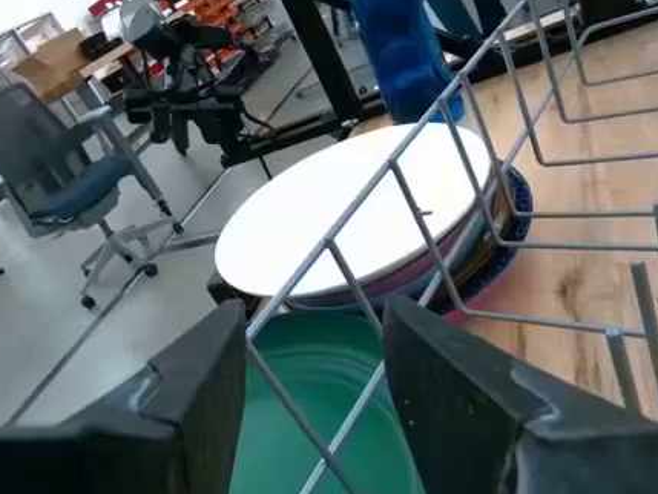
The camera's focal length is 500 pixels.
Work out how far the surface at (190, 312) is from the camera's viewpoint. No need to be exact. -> Approximately 255 cm.
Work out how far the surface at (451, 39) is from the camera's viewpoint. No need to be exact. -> Approximately 75 cm.
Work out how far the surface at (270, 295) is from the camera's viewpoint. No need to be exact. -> Approximately 35 cm.
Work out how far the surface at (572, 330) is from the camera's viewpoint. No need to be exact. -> Approximately 33 cm.
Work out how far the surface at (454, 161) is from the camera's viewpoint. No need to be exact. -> Approximately 40 cm.
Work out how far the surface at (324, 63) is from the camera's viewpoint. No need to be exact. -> Approximately 82 cm.
